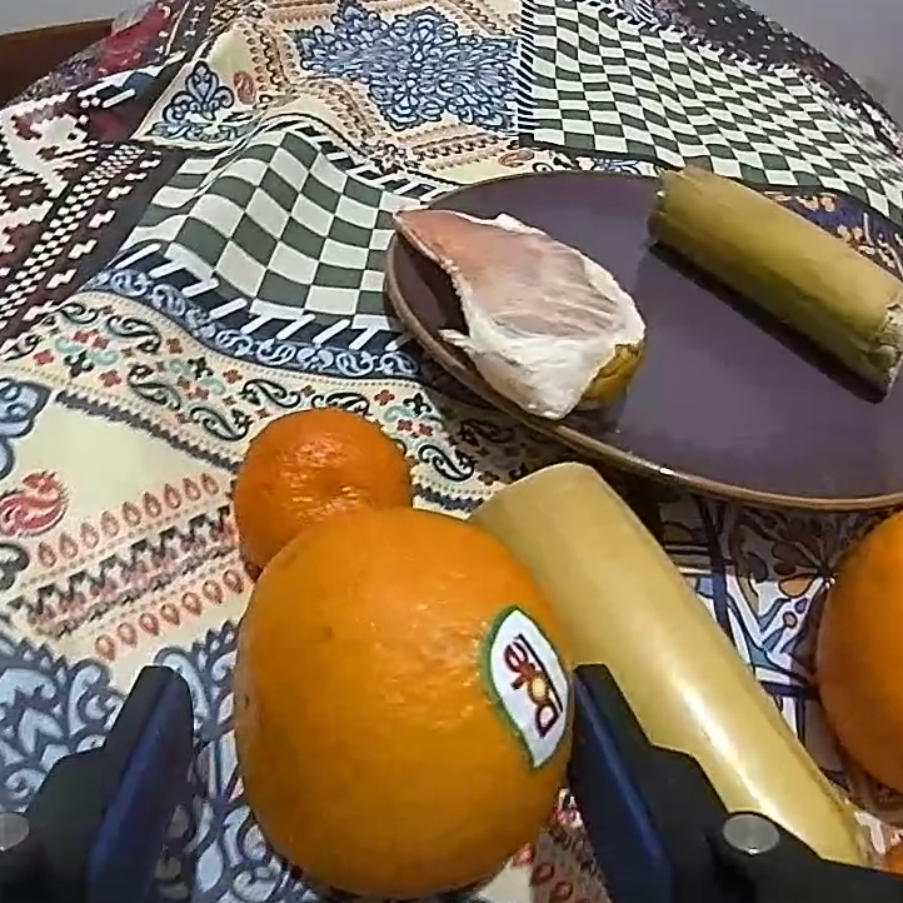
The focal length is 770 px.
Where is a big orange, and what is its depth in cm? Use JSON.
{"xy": [404, 717], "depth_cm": 9.1}
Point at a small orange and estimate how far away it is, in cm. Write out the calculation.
Location: (313, 463)
Edges: (233, 509), (392, 440)
Size in pixels = √((392 - 233)² + (509 - 440)²) = 173 px
Physical size ≈ 3.5 cm
Depth = focal length × physical size / size in pixels = 770 × 3.5 / 173 = 15.6 cm
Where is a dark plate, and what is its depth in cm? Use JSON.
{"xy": [731, 407], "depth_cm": 20.2}
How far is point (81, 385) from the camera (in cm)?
17.1
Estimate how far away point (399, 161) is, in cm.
29.9
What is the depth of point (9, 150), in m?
0.257
